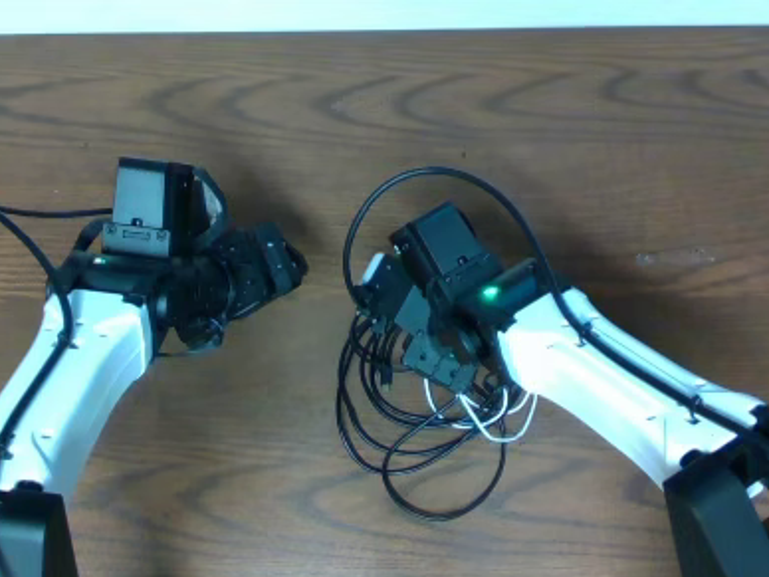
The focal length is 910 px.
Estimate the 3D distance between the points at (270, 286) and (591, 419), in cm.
30.4
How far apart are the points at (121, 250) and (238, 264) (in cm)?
12.6
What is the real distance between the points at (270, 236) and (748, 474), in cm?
43.3
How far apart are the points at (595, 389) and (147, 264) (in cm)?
30.5
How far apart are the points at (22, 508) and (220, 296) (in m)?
0.34
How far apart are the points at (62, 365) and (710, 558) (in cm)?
36.9
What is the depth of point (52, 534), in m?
0.44
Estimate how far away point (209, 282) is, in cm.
73.2
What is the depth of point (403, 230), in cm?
70.7
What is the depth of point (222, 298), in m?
0.75
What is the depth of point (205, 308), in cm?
73.6
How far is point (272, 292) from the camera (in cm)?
76.0
